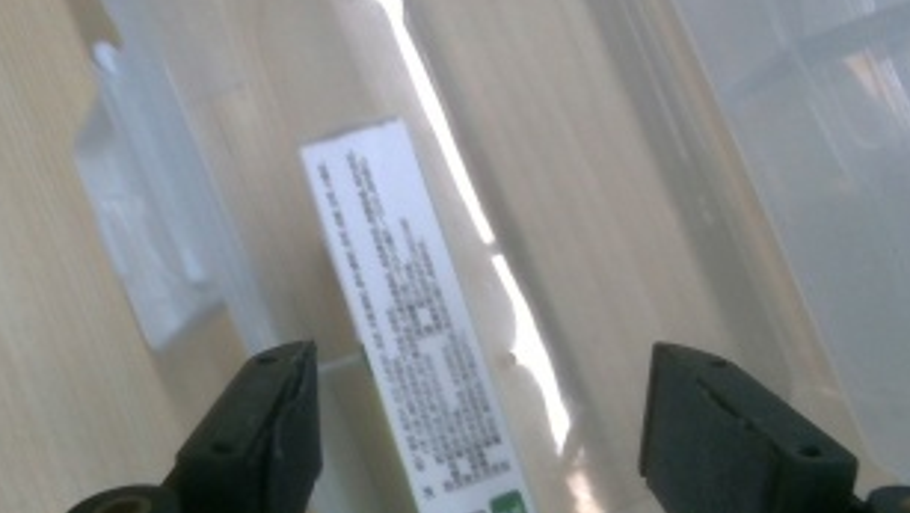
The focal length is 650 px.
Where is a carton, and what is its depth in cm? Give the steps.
Position in the image: (428, 389)
Endpoints: (388, 421), (489, 387)
Size in the image = √((489 − 388)² + (421 − 387)²) = 107 px
Actual size ≈ 2.6 cm
Depth = focal length × actual size ÷ size in the image = 650 × 2.6 ÷ 107 = 15.8 cm
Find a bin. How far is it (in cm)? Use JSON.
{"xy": [626, 179], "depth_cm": 26.0}
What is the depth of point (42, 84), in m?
0.245
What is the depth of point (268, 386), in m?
0.087
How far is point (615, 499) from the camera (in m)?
0.257
